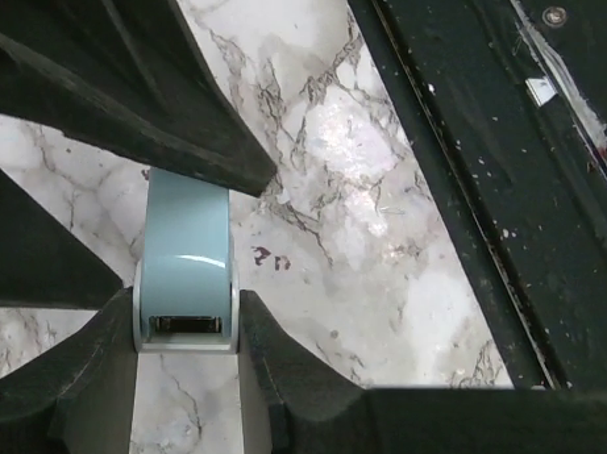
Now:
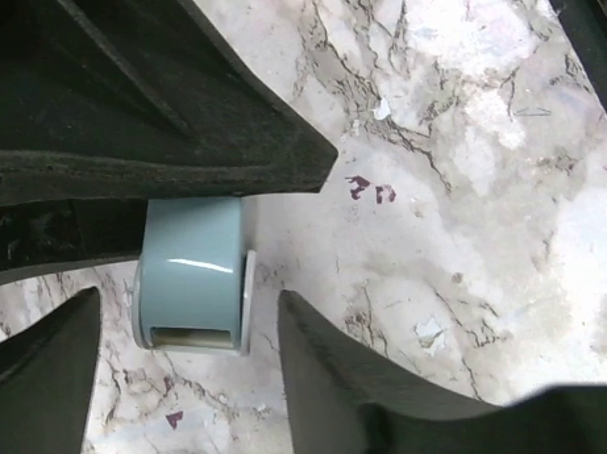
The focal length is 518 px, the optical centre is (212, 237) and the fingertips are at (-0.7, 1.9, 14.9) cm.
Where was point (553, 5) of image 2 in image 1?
[408, 137]
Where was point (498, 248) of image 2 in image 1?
[365, 312]
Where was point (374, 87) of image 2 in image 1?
[278, 178]
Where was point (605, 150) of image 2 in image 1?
[439, 243]
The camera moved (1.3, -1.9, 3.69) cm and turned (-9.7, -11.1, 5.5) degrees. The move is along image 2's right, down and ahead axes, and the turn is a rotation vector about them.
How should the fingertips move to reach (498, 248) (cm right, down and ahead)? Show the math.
In image 1: (365, 312)
Lens distortion: small
Without the rotation = (365, 312) rotated by (9.7, 11.1, -5.5) degrees = (483, 205)
Parallax in y = 205 − 248 = -43 px
Pixels from centre = 205 − 237 = -32 px
Depth = (focal length × move down − pixels from centre × move ahead) ÷ parallax = (518 × (-1.9) − (-32) × 3.69) ÷ (-43) = (-984.2 − (-118.08)) ÷ (-43) = -866.12 ÷ (-43) = 20.1 cm
Right of the camera = (x − centre x) × depth ÷ focal length = (498 − 212) × 20.1 ÷ 518 = 11.1 cm
Down from the camera = (y − centre y) × depth ÷ focal length = (248 − 237) × 20.1 ÷ 518 = 0.4 cm
From the fingertips = (right, down, depth) − fingertips = (11.1, 0.4, 20.1) − (-0.7, 1.9, 14.9) = (11.8, -1.5, 5.2) cm
If I closed now, would that point be between the fingertips? no
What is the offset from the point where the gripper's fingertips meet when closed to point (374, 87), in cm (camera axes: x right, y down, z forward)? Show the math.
In image 1: (278, 178)
Lens distortion: small
Without the rotation = (278, 178) rotated by (9.7, 11.1, -5.5) degrees = (377, 70)
Parallax in y = 70 − 87 = -17 px
Pixels from centre = 70 − 237 = -167 px
Depth = (focal length × move down − pixels from centre × move ahead) ÷ parallax = (518 × (-1.9) − (-167) × 3.69) ÷ (-17) = (-984.2 − (-616.23)) ÷ (-17) = -367.97 ÷ (-17) = 21.6 cm
Right of the camera = (x − centre x) × depth ÷ focal length = (374 − 212) × 21.6 ÷ 518 = 6.8 cm
Down from the camera = (y − centre y) × depth ÷ focal length = (87 − 237) × 21.6 ÷ 518 = -6.3 cm
From the fingertips = (right, down, depth) − fingertips = (6.8, -6.3, 21.6) − (-0.7, 1.9, 14.9) = (7.5, -8.2, 6.7) cm
If I closed now, would that point be between the fingertips? no
